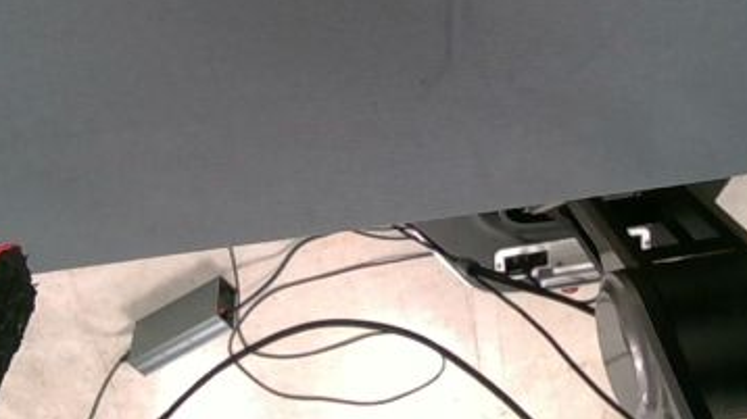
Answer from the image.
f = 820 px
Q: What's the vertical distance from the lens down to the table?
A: It's 25.1 cm up.
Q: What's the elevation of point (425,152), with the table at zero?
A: Its height is 0.0 cm.
